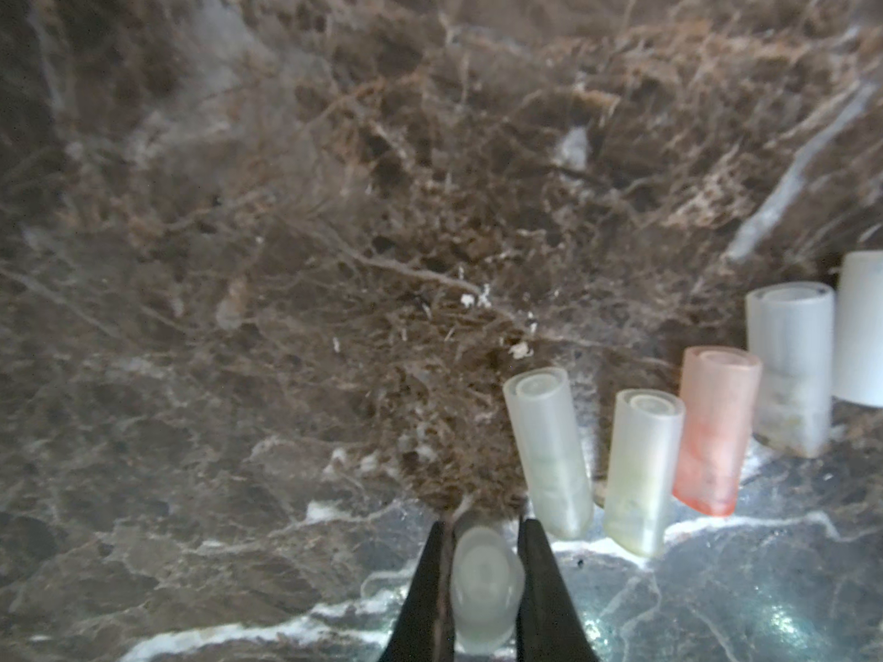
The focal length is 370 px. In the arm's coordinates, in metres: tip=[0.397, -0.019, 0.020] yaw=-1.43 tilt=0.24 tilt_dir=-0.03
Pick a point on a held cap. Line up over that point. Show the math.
Held cap: pixel (484, 591)
Where the gripper would land: (483, 518)
Error right in the picture: about -0.001 m
Error up in the picture: about 0.010 m, after correcting for the viewing angle (in raw pixels, the point is below the landing spot)
Picture right, in the arm's axes = (cos(yaw), sin(yaw)) = (cos(-1.43), sin(-1.43)) = (0.140, -0.990)
Picture up, in the arm's axes = (-sin(yaw), cos(yaw)) = (0.990, 0.140)
Move = error right * picture right + error up * picture up = -0.001 * (0.140, -0.990) + 0.010 * (0.990, 0.140) = (0.010, 0.002) m
Goal = tip + move = (0.397, -0.019) + (0.010, 0.002) = (0.407, -0.017) m
Length of the move = sqrt(0.010^2 + 0.002^2) = 0.010 m
Lined up to begin with (within 0.02 m)? 0.010 < 0.02, so yes
